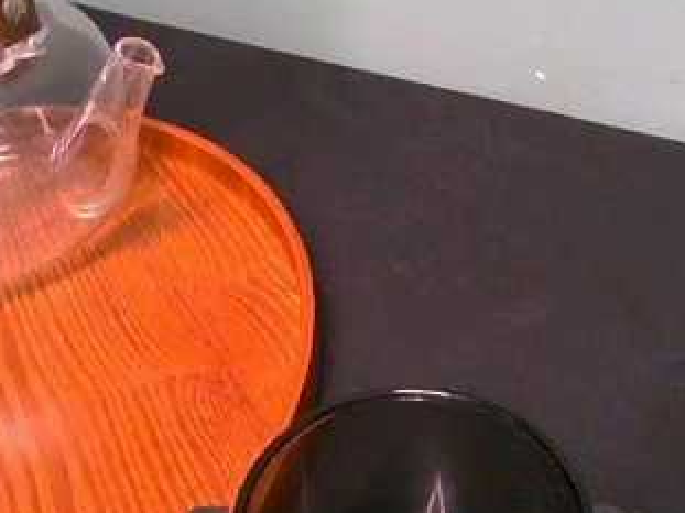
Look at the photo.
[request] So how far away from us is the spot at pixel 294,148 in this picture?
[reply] The spot at pixel 294,148 sits about 40.1 centimetres away.
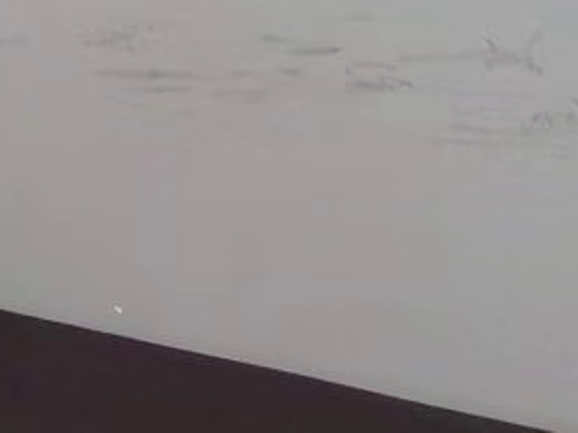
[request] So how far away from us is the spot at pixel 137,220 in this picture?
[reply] The spot at pixel 137,220 sits about 49.5 centimetres away.
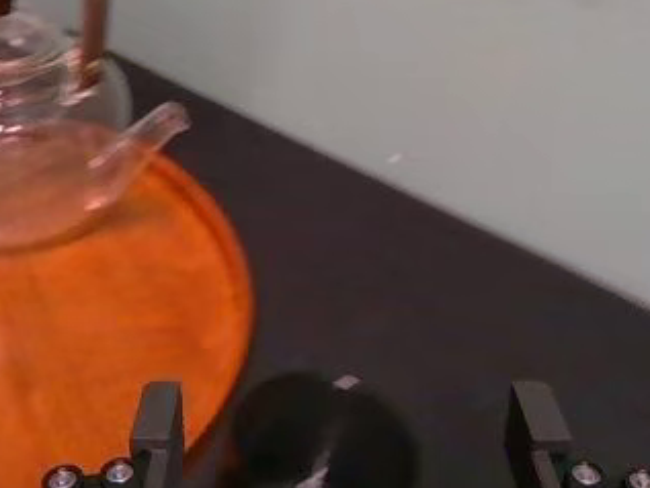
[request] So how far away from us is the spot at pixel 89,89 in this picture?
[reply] The spot at pixel 89,89 sits about 38.7 centimetres away.
